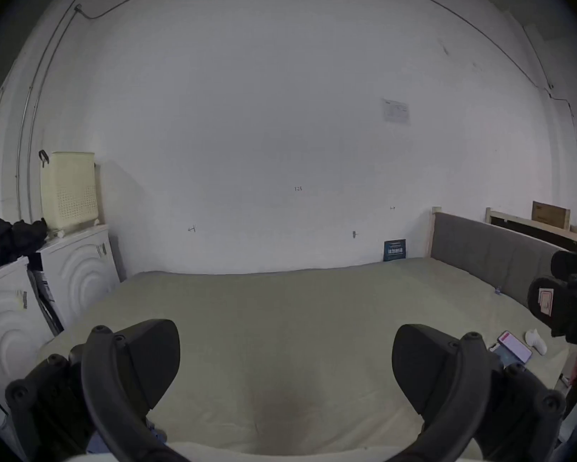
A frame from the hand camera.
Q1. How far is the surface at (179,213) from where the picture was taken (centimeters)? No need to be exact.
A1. Approx. 108 cm.

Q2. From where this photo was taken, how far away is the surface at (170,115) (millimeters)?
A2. Approx. 936 mm.

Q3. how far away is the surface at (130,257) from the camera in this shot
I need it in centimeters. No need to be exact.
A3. Approx. 110 cm.

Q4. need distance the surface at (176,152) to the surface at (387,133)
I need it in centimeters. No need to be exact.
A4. Approx. 128 cm.

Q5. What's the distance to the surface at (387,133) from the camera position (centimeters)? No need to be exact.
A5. Approx. 107 cm.

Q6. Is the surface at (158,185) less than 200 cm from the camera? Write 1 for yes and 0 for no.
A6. 1

